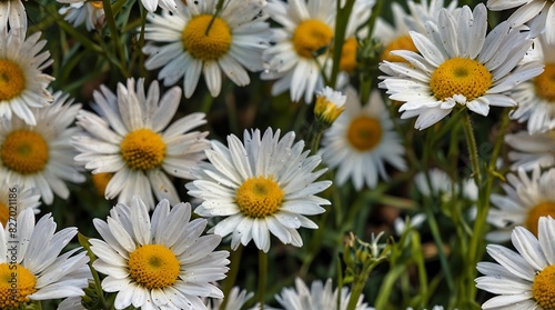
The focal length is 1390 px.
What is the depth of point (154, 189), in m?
0.45
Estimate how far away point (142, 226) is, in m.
0.40
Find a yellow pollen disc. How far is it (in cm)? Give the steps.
Pixel: (460, 79)
Opposite edges: (430, 81), (491, 77)
Size in the image = √((491 - 430)² + (81 - 77)²) = 61 px
Real size ≈ 1.8 cm
Depth = focal length × real size / size in the image = 1390 × 1.8 / 61 = 41.0 cm
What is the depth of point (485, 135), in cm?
51.9
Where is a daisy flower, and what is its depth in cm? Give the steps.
Pixel: (458, 67)
Opposite edges: (381, 87), (531, 43)
Size in the image = √((531 - 381)² + (87 - 43)²) = 156 px
Real size ≈ 4.6 cm
Depth = focal length × real size / size in the image = 1390 × 4.6 / 156 = 41.0 cm
